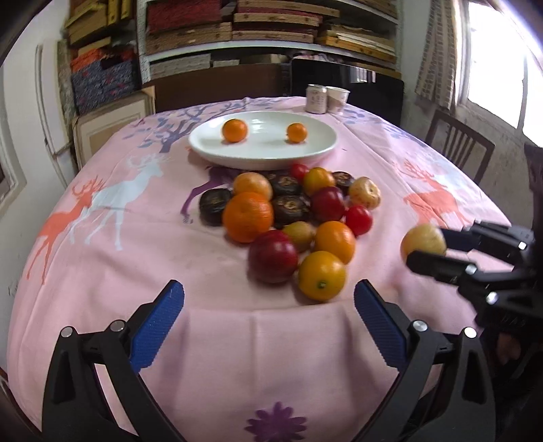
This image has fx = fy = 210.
Q1. Please identify which of the spot at 351,114 and the spot at 107,169 is nearest the camera.
[A] the spot at 107,169
[B] the spot at 351,114
A1. A

Q2. Distance to the spot at 402,75 exceeds distance to the spot at 314,96 by how much?
[A] 0.610 m
[B] 0.997 m
[C] 0.373 m
A2. A

Q3. What distance is the spot at 128,144 from the camera at?
[A] 0.158 m
[B] 0.100 m
[C] 0.251 m
[D] 0.398 m
A3. D

Q4. Which one is more distant from the lens: the spot at 416,224 or the spot at 185,338?
[A] the spot at 185,338
[B] the spot at 416,224
A4. B

Q5. Length of the straight line joining the spot at 416,224 and the spot at 314,96?
[A] 0.275 m
[B] 0.494 m
A5. B

Q6. Estimate the distance that separates the spot at 351,114 and the spot at 128,144.
[A] 0.644 m
[B] 1.009 m
[C] 1.580 m
[D] 2.474 m
A6. A

Q7. If I drew a straight line from the spot at 185,338 to the spot at 107,169, how long would it be?
[A] 1.613 m
[B] 0.774 m
[C] 0.371 m
[D] 3.362 m
A7. C

